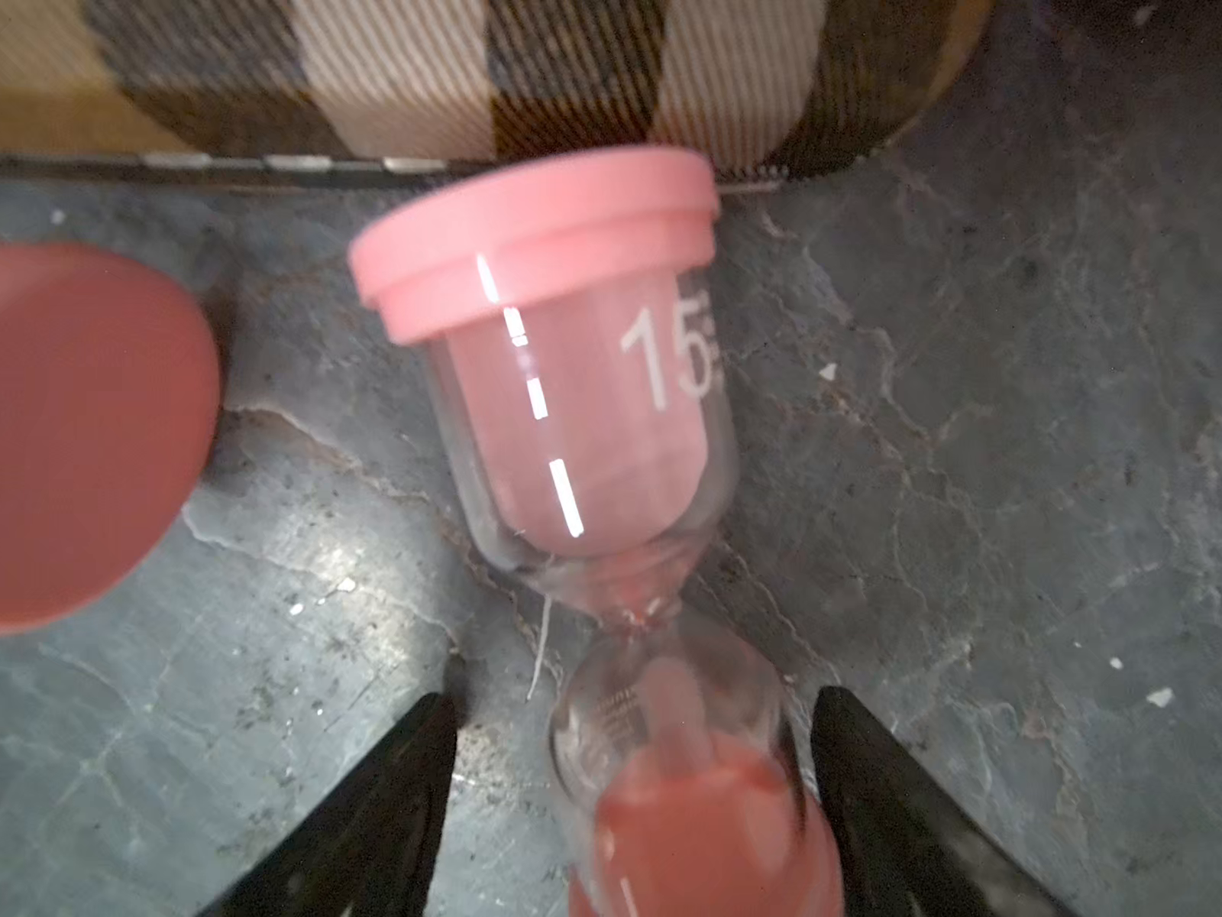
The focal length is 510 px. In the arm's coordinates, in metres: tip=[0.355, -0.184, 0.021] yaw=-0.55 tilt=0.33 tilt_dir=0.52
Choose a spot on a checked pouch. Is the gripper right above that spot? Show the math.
Checked pouch: at (538, 71)
Going straight down, the gripper lands at: (629, 707)
Error right in the image: about -0.013 m
Error up in the image: about 0.090 m
Image right, in the arm's axes = (cos(yaw), sin(yaw)) = (cos(-0.55), sin(-0.55)) = (0.853, -0.523)
Image up, in the arm's axes = (-sin(yaw), cos(yaw)) = (0.523, 0.853)
Move = error right * image right + error up * image up = -0.013 * (0.853, -0.523) + 0.090 * (0.523, 0.853) = (0.036, 0.084) m
Goal = tip + move = (0.355, -0.184) + (0.036, 0.084) = (0.391, -0.100) m
Length of the move = sqrt(0.036^2 + 0.084^2) = 0.091 m
Lined up (within 0.02 m)? 0.091 >= 0.02, so no
